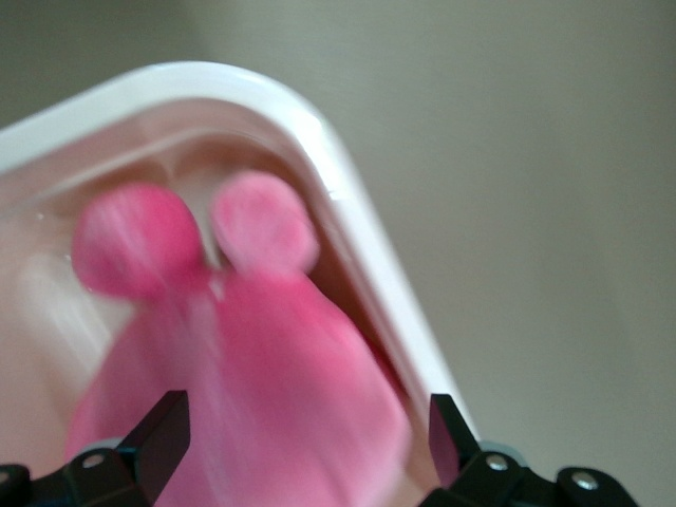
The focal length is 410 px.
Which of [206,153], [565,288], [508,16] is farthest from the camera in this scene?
[565,288]

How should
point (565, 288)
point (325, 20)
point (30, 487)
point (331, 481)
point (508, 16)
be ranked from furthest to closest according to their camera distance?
point (565, 288)
point (508, 16)
point (325, 20)
point (331, 481)
point (30, 487)

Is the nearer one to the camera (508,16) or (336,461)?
(336,461)

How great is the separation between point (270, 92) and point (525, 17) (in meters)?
0.219

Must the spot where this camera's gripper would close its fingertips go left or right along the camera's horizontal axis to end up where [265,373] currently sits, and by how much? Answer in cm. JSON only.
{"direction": "left", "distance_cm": 2.5}

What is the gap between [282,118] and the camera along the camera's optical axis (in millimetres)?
211

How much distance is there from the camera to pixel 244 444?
18.8cm

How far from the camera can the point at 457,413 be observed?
130 mm

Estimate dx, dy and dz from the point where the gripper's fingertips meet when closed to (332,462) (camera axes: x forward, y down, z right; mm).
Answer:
(27, 38, 7)

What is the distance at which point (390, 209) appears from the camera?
1.010 feet

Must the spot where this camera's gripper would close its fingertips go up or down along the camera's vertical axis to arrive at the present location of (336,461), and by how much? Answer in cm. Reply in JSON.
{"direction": "down", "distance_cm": 3.7}

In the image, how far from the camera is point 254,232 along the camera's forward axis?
212 mm

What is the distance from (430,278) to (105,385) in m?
0.227

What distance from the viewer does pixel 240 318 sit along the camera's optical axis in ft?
0.662

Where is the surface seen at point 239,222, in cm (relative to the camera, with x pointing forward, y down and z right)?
(21.1, -1.7, -5.2)

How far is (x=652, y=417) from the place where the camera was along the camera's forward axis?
37.8cm

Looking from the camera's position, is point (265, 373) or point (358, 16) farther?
point (358, 16)

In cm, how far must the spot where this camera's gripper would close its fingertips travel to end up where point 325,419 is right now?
3.6

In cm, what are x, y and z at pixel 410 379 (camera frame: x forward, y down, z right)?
(25.7, 7.9, 4.4)

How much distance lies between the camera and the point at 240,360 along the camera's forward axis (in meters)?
0.197

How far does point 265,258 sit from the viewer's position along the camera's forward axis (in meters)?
0.214

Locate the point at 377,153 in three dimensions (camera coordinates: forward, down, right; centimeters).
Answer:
(30.0, -7.4, 2.7)

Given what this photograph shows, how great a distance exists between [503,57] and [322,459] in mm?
299

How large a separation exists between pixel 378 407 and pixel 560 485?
0.367 ft

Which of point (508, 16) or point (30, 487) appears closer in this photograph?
point (30, 487)

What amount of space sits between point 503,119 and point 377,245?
0.523 ft

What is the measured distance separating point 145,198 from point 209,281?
0.170ft
